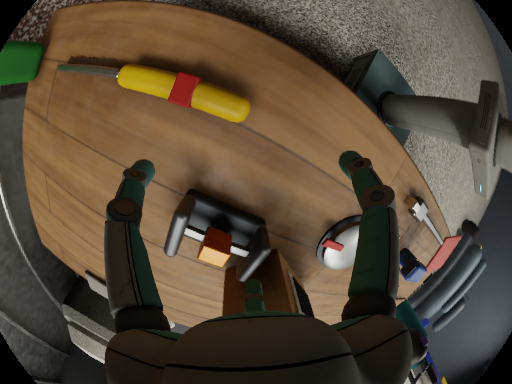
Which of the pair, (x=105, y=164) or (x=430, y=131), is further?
(x=430, y=131)

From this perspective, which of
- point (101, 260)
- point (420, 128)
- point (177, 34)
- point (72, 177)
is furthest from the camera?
point (420, 128)

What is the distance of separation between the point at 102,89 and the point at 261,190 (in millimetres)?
328

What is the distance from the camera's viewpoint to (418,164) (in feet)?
3.73

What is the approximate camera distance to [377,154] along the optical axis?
0.26 meters

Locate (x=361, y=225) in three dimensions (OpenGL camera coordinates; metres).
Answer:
(0.054, -0.017, -0.078)

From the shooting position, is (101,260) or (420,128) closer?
(101,260)

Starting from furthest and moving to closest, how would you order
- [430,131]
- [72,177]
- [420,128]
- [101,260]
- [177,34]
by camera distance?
[420,128]
[430,131]
[101,260]
[72,177]
[177,34]

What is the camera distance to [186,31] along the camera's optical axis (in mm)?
161

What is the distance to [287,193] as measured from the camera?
281mm

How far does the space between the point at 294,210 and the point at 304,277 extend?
0.671ft

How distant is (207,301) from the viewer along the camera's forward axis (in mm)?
408

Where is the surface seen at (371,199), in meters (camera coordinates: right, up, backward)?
(0.064, -0.004, -0.082)

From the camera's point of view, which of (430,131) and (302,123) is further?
(430,131)

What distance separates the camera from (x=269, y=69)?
199 millimetres

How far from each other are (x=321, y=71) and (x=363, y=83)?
0.67 metres

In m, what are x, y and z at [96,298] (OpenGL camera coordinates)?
(-1.291, -0.862, -0.806)

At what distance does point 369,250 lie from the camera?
0.06m

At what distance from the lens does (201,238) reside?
0.24 metres

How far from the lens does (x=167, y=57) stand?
17.6cm

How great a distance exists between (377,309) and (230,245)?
212 mm

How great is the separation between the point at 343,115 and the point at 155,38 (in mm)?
312

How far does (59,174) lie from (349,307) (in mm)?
530
